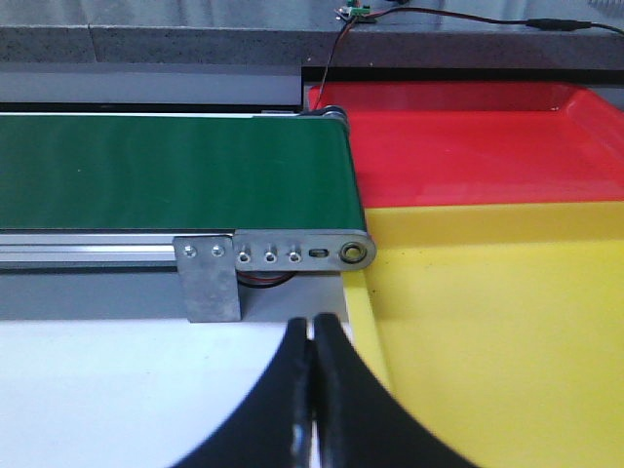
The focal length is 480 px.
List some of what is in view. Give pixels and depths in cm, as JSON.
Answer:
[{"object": "yellow tray", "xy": [498, 322], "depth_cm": 30.7}, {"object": "red tray", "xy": [468, 147], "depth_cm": 50.0}]

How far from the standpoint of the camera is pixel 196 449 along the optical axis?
6.4 centimetres

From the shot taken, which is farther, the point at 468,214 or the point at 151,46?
the point at 151,46

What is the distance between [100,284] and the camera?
1.087ft

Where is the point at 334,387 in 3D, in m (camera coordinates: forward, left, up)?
(0.081, -0.004, -0.028)

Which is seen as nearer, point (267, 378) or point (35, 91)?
point (267, 378)

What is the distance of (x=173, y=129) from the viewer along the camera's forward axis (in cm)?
36.8

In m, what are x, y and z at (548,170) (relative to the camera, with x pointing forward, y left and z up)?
(0.465, -0.230, 0.050)

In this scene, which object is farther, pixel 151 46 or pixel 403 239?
pixel 151 46

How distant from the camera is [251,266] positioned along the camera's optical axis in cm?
27.5

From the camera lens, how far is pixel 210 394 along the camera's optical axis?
0.265m

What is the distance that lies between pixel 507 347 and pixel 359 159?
23.9 cm

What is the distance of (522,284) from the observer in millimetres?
336

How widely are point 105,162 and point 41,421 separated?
162 millimetres

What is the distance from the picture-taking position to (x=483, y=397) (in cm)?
26.4

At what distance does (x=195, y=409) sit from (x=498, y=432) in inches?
6.22

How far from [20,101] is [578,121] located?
63.1cm

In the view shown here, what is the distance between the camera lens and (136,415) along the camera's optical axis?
10.01 inches
